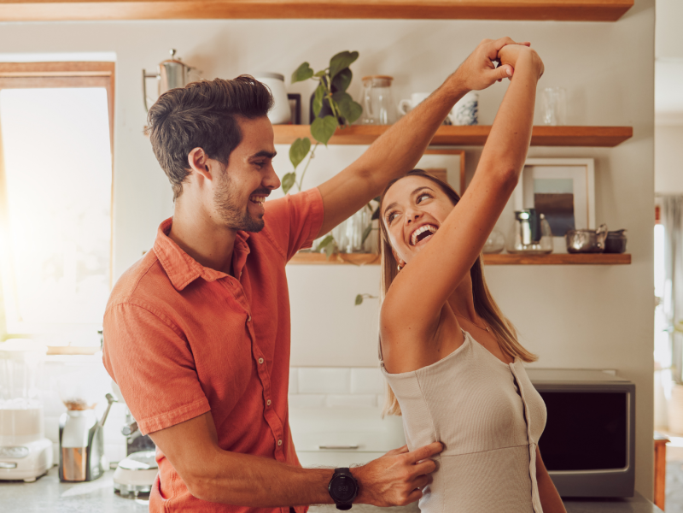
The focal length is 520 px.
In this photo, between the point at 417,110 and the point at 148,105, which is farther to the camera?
the point at 148,105

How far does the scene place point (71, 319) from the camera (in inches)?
98.7

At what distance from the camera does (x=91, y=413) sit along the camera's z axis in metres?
2.00

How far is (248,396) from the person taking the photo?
101cm

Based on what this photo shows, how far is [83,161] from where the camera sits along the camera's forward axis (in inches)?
98.4

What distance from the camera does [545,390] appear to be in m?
1.82

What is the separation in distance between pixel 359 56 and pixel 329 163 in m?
0.46

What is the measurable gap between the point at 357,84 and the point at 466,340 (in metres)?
1.60

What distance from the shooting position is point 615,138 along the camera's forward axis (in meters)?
2.06

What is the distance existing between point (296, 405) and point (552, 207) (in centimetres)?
136

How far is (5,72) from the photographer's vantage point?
239 centimetres

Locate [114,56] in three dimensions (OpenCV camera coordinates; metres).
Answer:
(-1.00, -0.88, 2.31)

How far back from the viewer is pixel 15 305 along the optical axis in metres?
2.52

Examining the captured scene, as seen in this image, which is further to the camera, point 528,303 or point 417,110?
point 528,303

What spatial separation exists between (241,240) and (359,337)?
1204 millimetres

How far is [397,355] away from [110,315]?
0.49 meters

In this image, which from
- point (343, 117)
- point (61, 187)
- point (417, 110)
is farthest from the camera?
point (61, 187)

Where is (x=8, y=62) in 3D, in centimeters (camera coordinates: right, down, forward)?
(-151, -88, 237)

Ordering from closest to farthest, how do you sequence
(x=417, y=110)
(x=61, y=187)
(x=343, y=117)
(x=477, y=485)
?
1. (x=477, y=485)
2. (x=417, y=110)
3. (x=343, y=117)
4. (x=61, y=187)

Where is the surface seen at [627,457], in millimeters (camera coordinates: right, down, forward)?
(994, 698, 1817)

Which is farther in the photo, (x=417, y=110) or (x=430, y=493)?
(x=417, y=110)

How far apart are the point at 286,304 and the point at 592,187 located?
5.14 ft

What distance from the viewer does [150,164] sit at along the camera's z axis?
7.38 ft
